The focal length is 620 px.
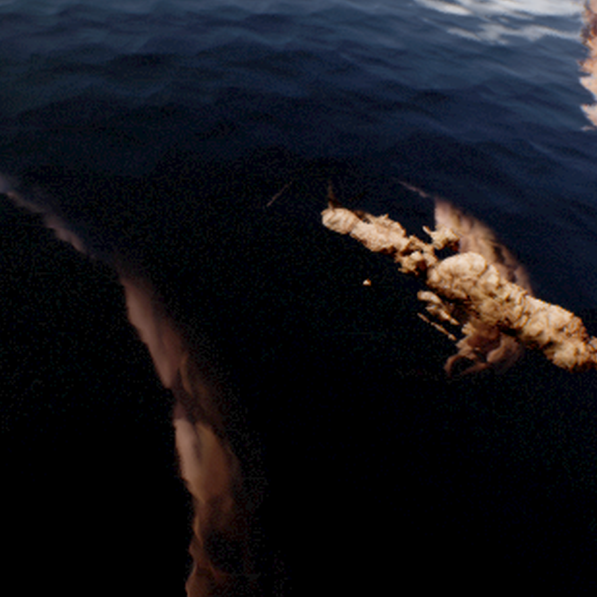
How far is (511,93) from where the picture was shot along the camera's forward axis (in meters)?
65.4

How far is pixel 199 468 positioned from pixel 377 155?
102ft

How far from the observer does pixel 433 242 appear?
43141 mm

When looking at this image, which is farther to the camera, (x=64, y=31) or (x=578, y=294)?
(x=64, y=31)

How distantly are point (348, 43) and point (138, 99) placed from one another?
28.4 metres

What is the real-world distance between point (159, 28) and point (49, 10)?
10.8 metres

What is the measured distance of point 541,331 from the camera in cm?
3804

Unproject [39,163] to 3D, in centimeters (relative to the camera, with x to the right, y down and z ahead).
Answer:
(-1701, -882, 3767)

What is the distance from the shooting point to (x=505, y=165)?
53.8 metres

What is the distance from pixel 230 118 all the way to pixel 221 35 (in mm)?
16328

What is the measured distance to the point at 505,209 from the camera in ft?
160

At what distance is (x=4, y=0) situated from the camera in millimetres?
52703

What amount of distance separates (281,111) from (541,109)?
2873cm

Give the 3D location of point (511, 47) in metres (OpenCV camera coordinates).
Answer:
(24.79, -30.19, 75.74)

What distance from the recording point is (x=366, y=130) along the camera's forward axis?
171ft

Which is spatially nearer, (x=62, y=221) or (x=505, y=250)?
(x=62, y=221)

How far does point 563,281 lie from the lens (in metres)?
44.1

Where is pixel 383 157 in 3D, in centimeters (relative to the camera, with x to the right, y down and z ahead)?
(643, -1129, 4962)

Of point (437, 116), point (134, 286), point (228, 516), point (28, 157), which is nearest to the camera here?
point (228, 516)

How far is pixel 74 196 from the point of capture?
3646cm

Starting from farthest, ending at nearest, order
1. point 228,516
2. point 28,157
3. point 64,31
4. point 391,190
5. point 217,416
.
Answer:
point 64,31
point 391,190
point 28,157
point 217,416
point 228,516

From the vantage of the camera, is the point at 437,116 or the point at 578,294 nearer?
the point at 578,294

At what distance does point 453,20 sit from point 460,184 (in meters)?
39.6
